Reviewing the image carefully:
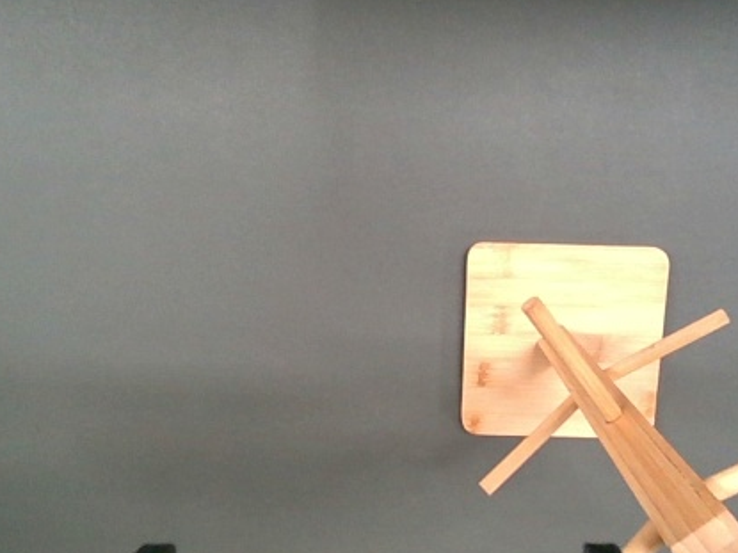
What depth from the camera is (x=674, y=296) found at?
0.546 meters

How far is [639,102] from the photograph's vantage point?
1.749 ft

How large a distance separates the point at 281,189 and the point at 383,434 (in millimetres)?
221

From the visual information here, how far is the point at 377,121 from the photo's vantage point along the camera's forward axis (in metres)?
0.553

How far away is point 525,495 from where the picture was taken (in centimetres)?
57.5

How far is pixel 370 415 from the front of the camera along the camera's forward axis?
580 mm

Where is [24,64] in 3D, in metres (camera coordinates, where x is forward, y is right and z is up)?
(0.575, -0.273, 0.167)

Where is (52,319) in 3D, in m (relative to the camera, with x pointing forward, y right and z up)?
(0.596, -0.267, -0.037)

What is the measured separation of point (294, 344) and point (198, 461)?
0.448ft

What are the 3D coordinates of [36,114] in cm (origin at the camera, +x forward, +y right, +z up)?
(57.8, -26.6, 12.9)

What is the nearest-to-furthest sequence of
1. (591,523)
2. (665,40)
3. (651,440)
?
(651,440) < (665,40) < (591,523)

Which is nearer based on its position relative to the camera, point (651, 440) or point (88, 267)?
point (651, 440)

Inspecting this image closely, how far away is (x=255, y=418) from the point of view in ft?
1.932

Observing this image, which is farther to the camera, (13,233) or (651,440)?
(13,233)

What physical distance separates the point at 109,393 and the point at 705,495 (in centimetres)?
50.0

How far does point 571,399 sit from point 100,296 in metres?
0.395

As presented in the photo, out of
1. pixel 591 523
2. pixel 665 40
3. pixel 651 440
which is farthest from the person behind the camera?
pixel 591 523

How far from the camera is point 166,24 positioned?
22.06 inches

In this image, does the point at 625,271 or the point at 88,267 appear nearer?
the point at 625,271

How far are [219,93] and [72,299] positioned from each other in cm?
21.2

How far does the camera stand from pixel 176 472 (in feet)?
1.971

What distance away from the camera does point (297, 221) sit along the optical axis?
56.8 cm

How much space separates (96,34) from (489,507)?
0.503 metres
